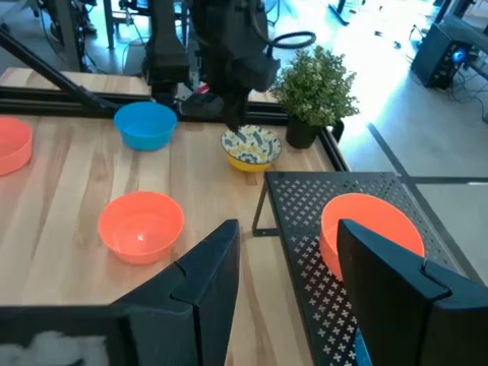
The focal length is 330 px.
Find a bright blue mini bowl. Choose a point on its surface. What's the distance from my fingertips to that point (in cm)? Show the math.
Where the fingertips would meet: pixel (296, 237), depth ≈ 10.9 cm
Bright blue mini bowl: pixel (145, 120), depth ≈ 69.7 cm
Ahead = object depth − fingertip depth = 69.7 − 10.9 = 58.8 cm
Right of the fingertips ≈ -26.2 cm
Down from the fingertips ≈ -14.7 cm
Distance = √(ahead² + right² + down²) = √(58.8² + (-26.2)² + (-14.7)²) = 66.0 cm
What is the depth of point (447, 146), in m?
2.700
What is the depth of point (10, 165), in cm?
54.4
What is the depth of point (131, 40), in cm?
288.5
